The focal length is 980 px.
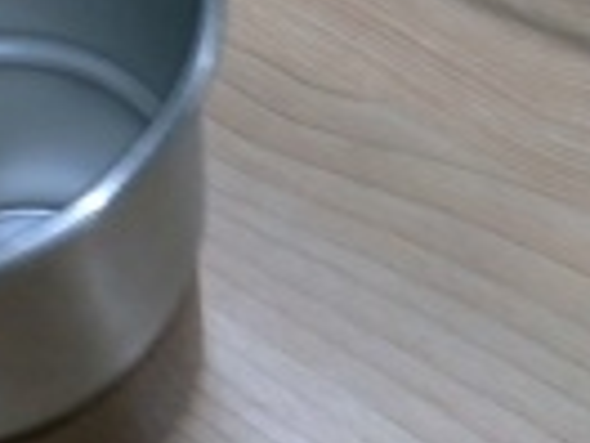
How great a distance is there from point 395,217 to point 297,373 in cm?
3.7

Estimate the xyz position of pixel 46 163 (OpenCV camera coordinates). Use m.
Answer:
(-0.042, -0.010, 0.161)

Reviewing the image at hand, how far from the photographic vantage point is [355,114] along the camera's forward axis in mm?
204

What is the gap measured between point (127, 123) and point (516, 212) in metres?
0.078

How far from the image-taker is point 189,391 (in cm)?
16.4

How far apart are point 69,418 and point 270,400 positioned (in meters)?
0.053

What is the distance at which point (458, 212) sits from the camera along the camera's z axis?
0.192 m

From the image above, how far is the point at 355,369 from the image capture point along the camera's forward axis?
0.173 meters

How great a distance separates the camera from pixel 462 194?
19.4 centimetres

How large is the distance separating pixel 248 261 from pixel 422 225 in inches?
1.27

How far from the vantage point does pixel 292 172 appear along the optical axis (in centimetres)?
19.6

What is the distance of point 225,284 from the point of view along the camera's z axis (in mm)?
181

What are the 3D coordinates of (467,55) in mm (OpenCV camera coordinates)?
(33, -34, 213)

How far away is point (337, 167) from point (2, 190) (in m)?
0.067

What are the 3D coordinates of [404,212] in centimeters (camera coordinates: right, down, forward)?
(1.9, -0.2, 19.1)

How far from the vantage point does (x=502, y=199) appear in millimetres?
194

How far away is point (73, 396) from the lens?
11.9cm
